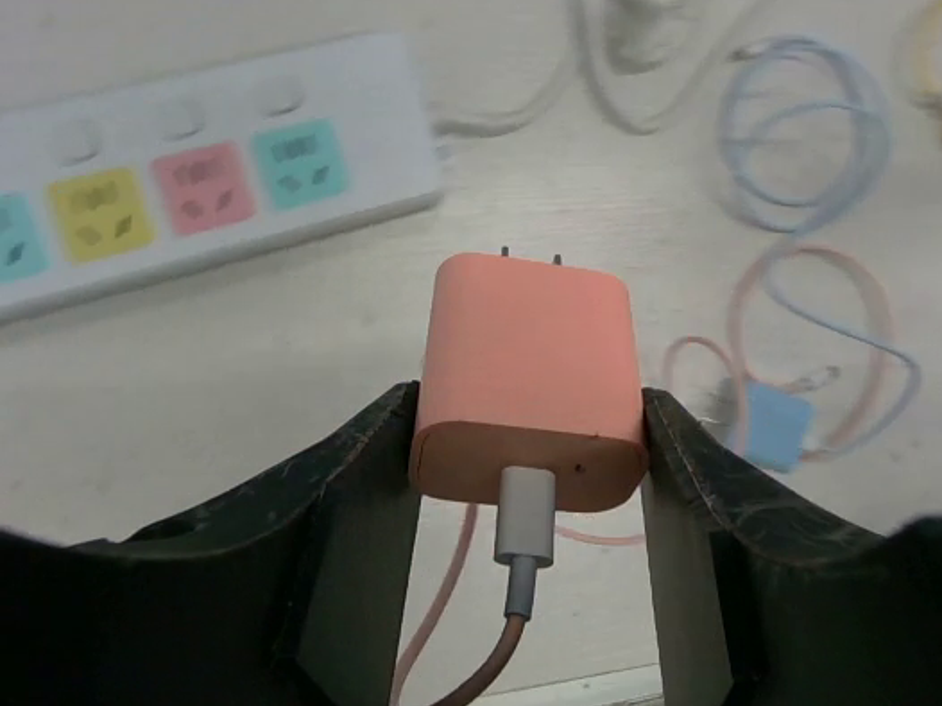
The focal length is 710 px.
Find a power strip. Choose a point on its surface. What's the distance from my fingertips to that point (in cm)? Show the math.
Where the fingertips would meet: at (534, 404), depth ≈ 14.9 cm
Power strip: at (215, 194), depth ≈ 30.2 cm
Ahead = object depth - fingertip depth = 30.2 - 14.9 = 15.3 cm
Right of the fingertips ≈ -14.3 cm
Down from the fingertips ≈ -7.3 cm
Distance = sqrt(ahead^2 + right^2 + down^2) = sqrt(15.3^2 + (-14.3)^2 + (-7.3)^2) = 22.2 cm
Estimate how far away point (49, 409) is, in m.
0.318
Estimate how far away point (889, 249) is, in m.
0.417
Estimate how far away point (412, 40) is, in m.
0.348
